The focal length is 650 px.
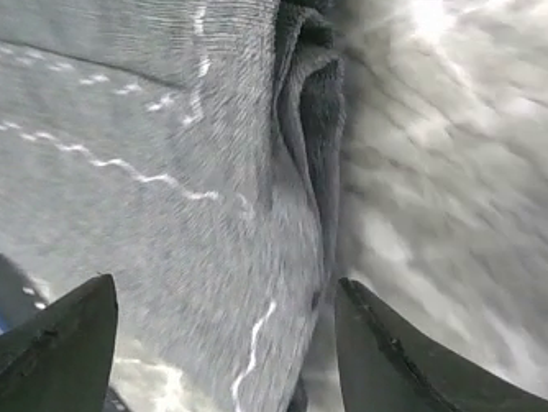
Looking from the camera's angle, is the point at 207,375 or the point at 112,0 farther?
the point at 207,375

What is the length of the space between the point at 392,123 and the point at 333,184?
0.023 meters

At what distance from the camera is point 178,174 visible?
0.684 ft

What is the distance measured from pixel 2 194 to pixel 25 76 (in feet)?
0.263

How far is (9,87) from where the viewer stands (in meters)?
0.247

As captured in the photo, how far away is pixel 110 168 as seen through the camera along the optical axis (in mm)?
236

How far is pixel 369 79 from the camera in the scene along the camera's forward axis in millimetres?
170

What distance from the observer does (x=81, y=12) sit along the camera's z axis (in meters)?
0.184

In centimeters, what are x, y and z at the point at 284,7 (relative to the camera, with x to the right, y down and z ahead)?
(0.2, -4.5, 14.9)

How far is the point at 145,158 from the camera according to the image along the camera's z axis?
0.216 metres

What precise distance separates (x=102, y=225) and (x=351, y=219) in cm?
11.4

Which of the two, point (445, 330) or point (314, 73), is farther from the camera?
point (445, 330)

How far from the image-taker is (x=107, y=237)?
262mm

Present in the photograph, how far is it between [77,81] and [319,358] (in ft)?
0.415

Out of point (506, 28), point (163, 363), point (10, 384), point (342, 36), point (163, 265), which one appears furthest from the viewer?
point (163, 363)

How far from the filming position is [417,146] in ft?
0.558

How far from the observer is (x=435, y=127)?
0.165 meters

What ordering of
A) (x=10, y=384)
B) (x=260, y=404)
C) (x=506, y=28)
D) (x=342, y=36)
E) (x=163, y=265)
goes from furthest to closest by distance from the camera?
(x=163, y=265) > (x=260, y=404) > (x=342, y=36) > (x=506, y=28) > (x=10, y=384)

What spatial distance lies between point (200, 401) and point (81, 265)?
0.270 ft

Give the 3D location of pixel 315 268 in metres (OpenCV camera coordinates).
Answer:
(0.012, 0.018, 0.190)

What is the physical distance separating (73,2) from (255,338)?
0.123 meters

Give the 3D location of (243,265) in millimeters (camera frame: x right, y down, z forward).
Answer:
(-10, 20, 215)

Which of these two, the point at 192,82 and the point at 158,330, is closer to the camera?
the point at 192,82
